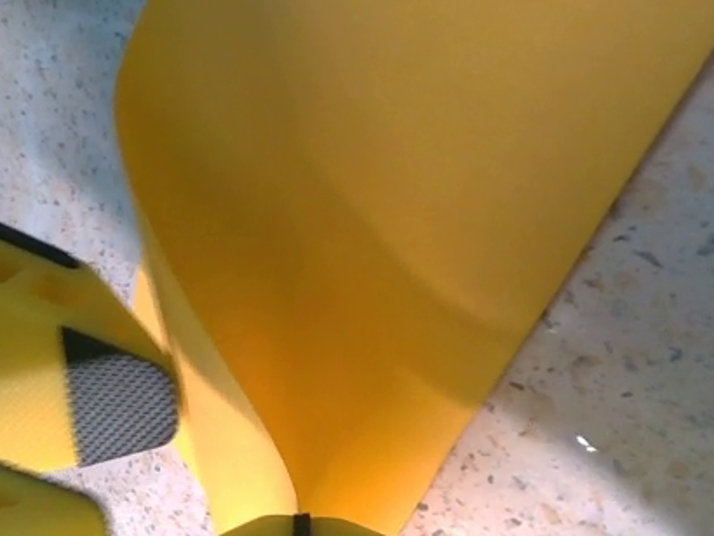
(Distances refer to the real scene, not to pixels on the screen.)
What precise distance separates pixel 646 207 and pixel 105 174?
0.455 ft

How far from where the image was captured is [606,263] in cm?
9.0

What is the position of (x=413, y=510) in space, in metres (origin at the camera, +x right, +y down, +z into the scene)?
(0.010, 0.045, 0.126)

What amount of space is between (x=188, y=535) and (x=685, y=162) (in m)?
0.170

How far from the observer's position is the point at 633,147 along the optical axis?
8.4cm

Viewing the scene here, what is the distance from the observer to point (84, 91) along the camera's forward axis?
0.174 meters

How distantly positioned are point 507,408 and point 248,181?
0.065 meters

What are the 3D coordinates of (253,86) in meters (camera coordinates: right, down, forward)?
(-0.020, -0.034, 0.128)

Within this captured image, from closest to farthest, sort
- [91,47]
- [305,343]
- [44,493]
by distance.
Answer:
1. [44,493]
2. [305,343]
3. [91,47]

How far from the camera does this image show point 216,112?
0.137 m

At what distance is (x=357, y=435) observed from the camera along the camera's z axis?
12.6cm

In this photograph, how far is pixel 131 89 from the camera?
0.152m

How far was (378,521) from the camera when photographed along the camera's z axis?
0.427 ft

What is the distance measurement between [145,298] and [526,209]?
0.378ft

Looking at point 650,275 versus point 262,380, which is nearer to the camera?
point 650,275

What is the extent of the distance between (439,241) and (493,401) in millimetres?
26

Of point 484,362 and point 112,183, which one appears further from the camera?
point 112,183

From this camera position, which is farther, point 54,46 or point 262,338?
point 54,46

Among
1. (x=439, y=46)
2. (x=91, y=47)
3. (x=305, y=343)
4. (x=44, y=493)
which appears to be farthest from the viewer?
(x=91, y=47)

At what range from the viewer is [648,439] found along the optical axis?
0.092 m

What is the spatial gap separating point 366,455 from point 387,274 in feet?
0.117

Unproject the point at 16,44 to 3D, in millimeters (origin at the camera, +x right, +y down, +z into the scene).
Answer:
(-101, -66, 196)

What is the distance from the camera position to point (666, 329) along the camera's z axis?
0.087 m
